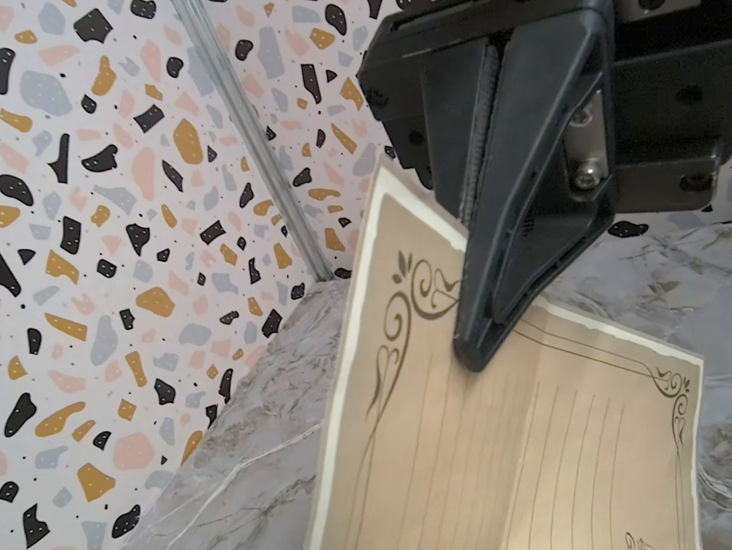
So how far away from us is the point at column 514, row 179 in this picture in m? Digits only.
0.128
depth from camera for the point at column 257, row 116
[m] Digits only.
0.902
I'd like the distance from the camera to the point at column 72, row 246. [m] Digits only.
0.624
